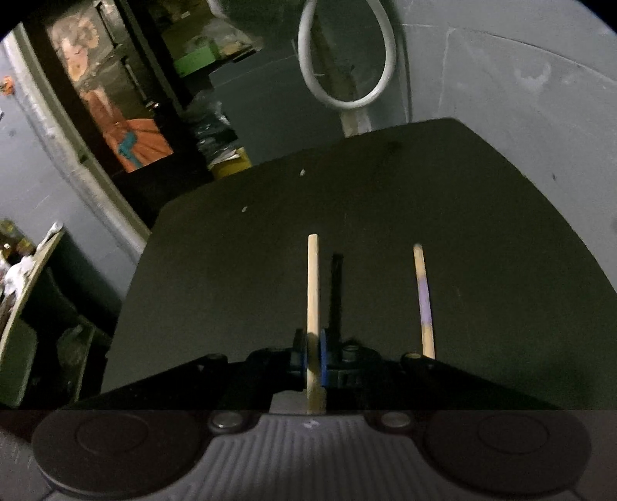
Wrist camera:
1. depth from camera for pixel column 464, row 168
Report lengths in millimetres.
Seen from the camera, pixel column 464, row 168 lies at a depth of 262 mm.
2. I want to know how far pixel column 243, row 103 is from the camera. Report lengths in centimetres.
The camera is separated from pixel column 243, row 103 by 84.8 cm.
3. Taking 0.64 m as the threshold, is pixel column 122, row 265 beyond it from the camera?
yep
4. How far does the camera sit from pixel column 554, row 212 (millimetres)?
From the lens, pixel column 554, row 212 is about 190 mm away.
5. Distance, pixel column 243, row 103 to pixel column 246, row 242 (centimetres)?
Measured point to point, pixel column 243, row 103 and pixel column 246, row 242 are 80.4 cm apart.
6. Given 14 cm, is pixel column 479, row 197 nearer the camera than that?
nope
